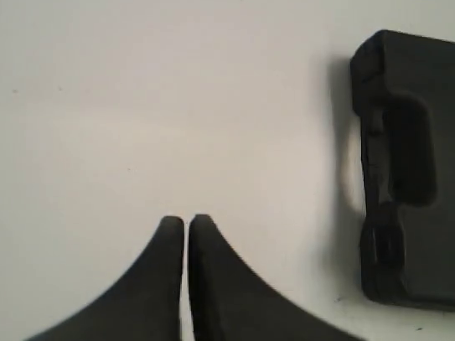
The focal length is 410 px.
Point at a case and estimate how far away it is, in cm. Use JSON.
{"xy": [405, 170], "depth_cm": 38.9}
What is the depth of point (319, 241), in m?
0.39
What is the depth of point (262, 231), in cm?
38.8
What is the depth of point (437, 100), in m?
0.40
